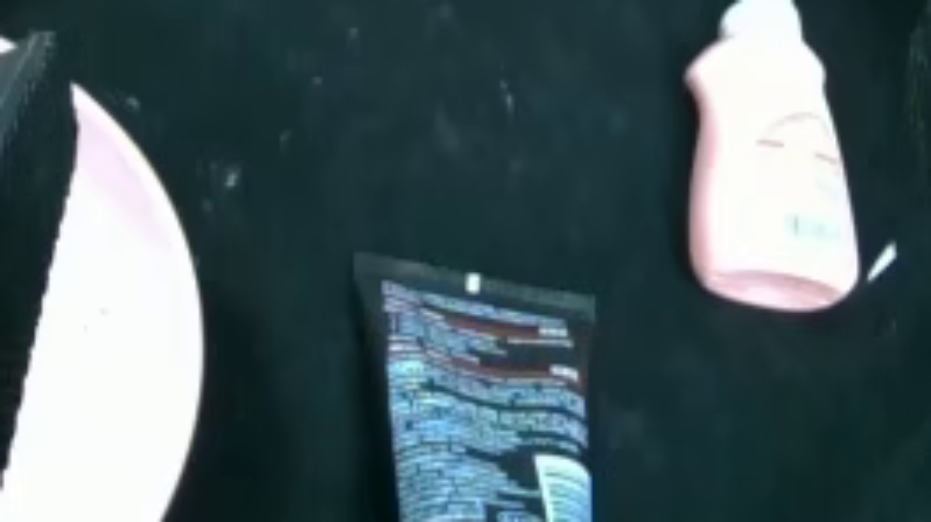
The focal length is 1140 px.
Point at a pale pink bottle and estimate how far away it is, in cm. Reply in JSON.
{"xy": [775, 218], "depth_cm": 35.3}
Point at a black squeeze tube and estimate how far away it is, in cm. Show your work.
Pixel: (477, 341)
Edges: (397, 483), (589, 483)
Size in the image = 589 − 397 = 192 px
Actual size ≈ 5.1 cm
Depth = focal length × actual size ÷ size in the image = 1140 × 5.1 ÷ 192 = 30.3 cm
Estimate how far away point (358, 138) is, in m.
0.346
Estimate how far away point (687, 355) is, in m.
0.348
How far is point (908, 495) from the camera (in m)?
0.349
